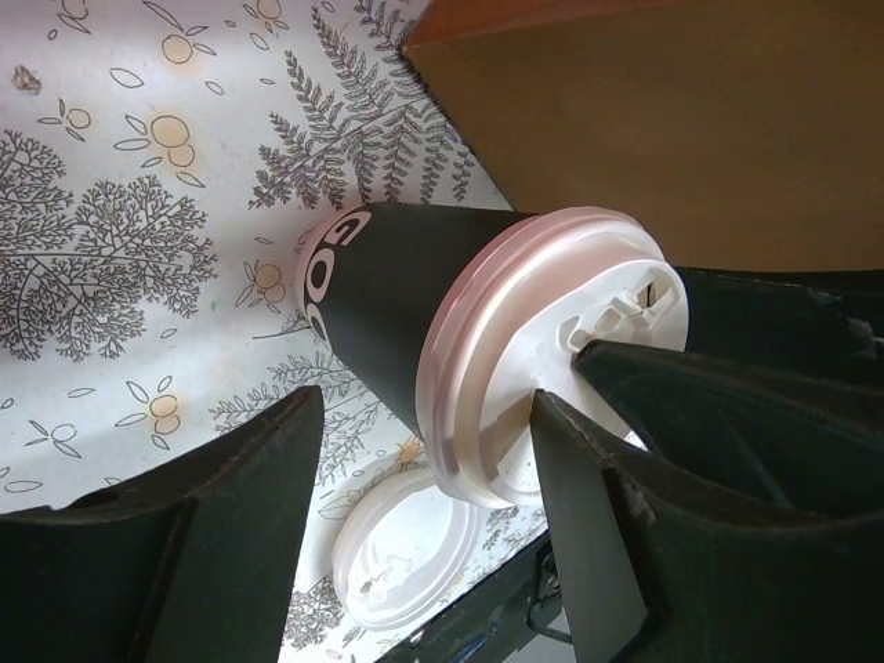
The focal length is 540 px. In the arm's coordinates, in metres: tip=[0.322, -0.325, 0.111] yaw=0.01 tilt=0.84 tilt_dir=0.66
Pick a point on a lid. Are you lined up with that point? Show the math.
Lid: pixel (578, 275)
Spot straight below the gripper: (426, 402)
Error right in the picture ~ 0.024 m
Error up in the picture ~ 0.038 m
Picture right, in the arm's axes = (cos(yaw), sin(yaw)) = (cos(0.01), sin(0.01)) = (1.000, 0.010)
Picture up, in the arm's axes = (-sin(yaw), cos(yaw)) = (-0.010, 1.000)
Move = error right * picture right + error up * picture up = 0.024 * (1.000, 0.010) + 0.038 * (-0.010, 1.000) = (0.024, 0.038) m
Target = tip + move = (0.322, -0.325) + (0.024, 0.038) = (0.346, -0.287) m
Distance to move = sqrt(0.024**2 + 0.038**2) = 0.045 m
Lined up (within 0.02 m)? 0.045 >= 0.02, so no
